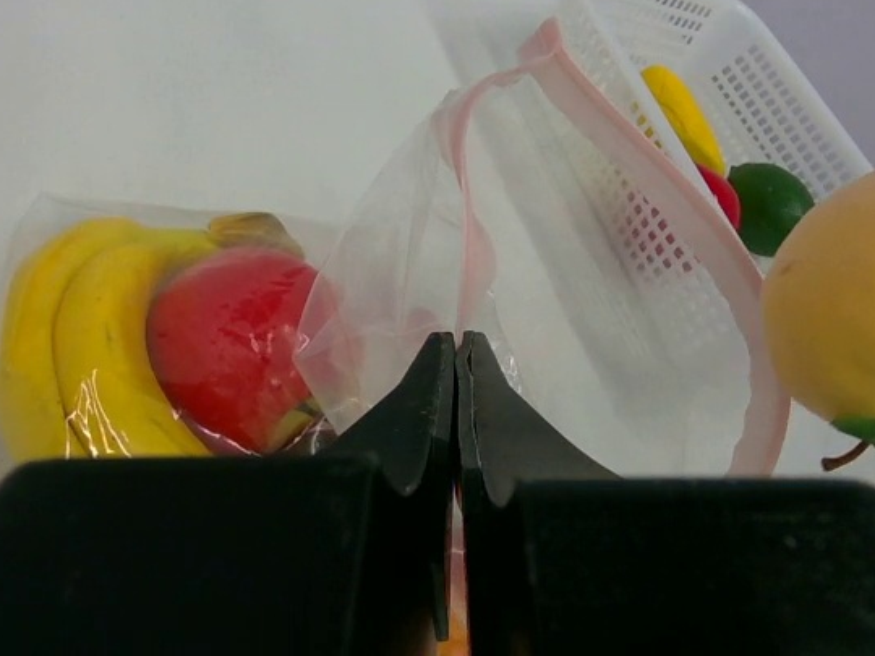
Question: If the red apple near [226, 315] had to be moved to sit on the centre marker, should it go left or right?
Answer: right

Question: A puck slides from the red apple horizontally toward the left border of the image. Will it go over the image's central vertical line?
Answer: no

